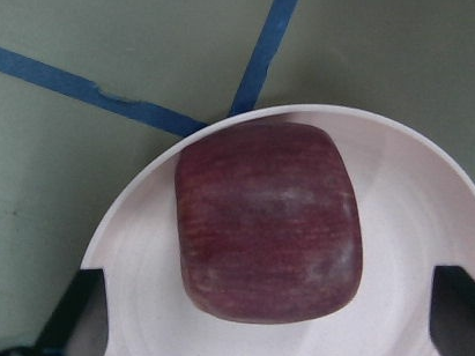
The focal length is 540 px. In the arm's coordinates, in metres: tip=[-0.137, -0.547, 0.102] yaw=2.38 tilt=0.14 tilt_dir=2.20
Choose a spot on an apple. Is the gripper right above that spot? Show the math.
Apple: at (266, 222)
Going straight down, the gripper lands at: (258, 263)
Gap right in the image ≈ 0.003 m
Gap up in the image ≈ 0.013 m
Image right, in the arm's axes = (cos(yaw), sin(yaw)) = (cos(2.38), sin(2.38)) = (-0.724, 0.690)
Image up, in the arm's axes = (-sin(yaw), cos(yaw)) = (-0.690, -0.724)
Move = gap right × image right + gap up × image up = 0.003 × (-0.724, 0.690) + 0.013 × (-0.690, -0.724) = (-0.011, -0.007) m
Target = tip + move = (-0.137, -0.547) + (-0.011, -0.007) = (-0.148, -0.554) m
Distance to move = √((-0.011)² + (-0.007)²) = 0.013 m
Lined up (within 0.02 m)? 0.013 < 0.02, so yes
